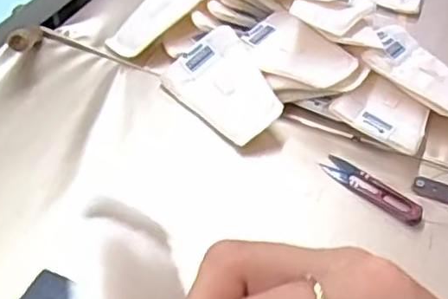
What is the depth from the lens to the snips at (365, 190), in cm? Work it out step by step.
Edges: (320, 163), (419, 223)
True span parallel to the image plane ≈ 10.3 cm
Span in the image = √((419 − 320)² + (223 − 163)²) = 116 px
Focal length ≈ 620 px
Distance from the camera = focal length × true span / span in the image = 620 × 10.3 / 116 = 55.1 cm
